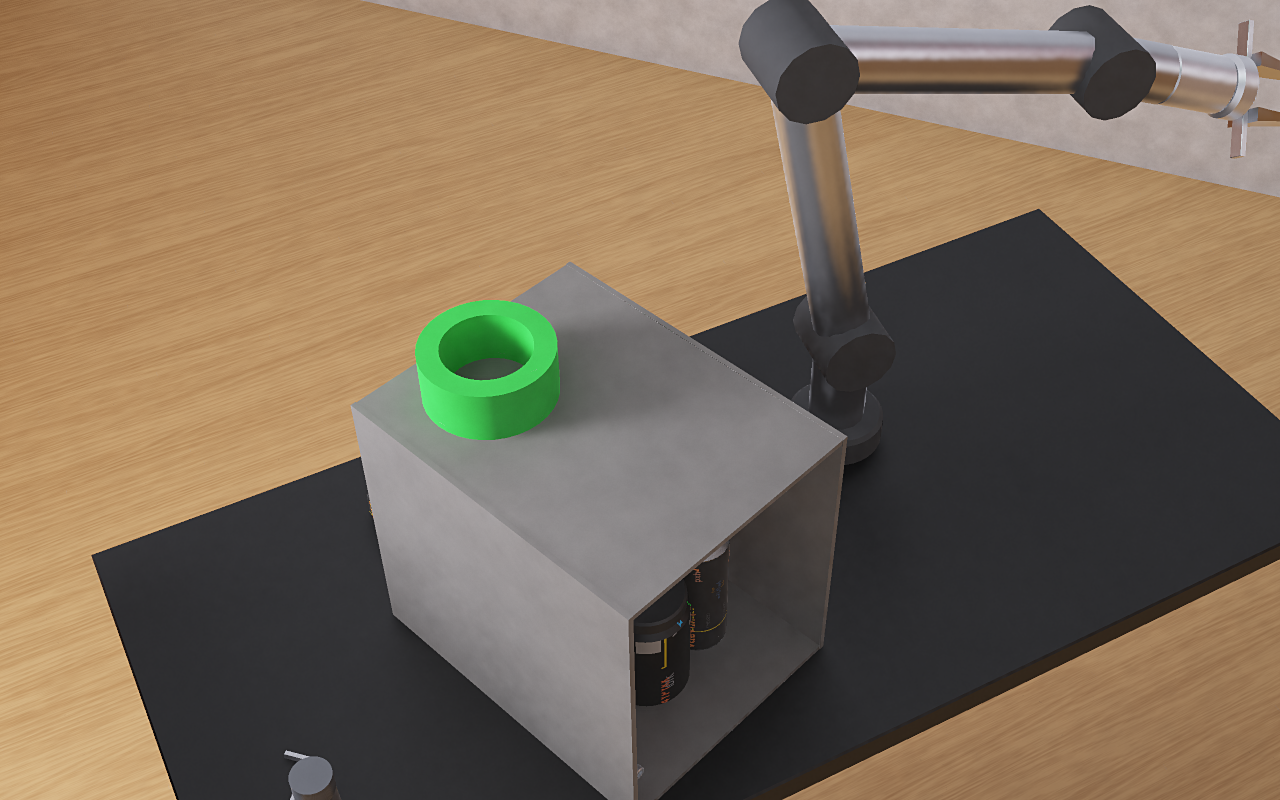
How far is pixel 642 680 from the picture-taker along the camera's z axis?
1.344 metres

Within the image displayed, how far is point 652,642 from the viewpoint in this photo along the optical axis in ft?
4.286

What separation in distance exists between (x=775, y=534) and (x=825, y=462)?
13.4 cm

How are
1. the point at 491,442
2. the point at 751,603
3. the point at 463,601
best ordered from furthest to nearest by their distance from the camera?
the point at 751,603, the point at 463,601, the point at 491,442

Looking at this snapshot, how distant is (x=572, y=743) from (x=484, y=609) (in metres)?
0.136

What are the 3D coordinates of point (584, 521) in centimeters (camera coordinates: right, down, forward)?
(-4.2, 9.1, 117.5)

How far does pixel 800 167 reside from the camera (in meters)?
1.327

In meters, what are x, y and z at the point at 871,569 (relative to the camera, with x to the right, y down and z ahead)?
(0.220, 0.161, 1.490)

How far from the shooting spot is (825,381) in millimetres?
1533

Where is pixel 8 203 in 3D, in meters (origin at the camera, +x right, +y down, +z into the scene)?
(-1.371, -0.427, 3.405)

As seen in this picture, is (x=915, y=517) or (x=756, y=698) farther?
(x=915, y=517)

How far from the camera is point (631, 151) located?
3510 mm

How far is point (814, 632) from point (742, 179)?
2.132 meters

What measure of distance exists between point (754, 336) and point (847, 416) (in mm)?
201

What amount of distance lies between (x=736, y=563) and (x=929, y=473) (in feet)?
0.820

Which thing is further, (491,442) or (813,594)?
(813,594)

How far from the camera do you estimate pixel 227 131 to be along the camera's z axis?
358.5 cm

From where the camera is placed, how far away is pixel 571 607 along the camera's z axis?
45.92 inches

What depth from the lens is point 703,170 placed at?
345.6 cm

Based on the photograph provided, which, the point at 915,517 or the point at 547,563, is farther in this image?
the point at 915,517

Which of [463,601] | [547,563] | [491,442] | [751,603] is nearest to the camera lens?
[547,563]

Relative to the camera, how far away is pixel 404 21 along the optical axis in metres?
3.908

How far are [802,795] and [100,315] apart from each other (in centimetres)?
172.0
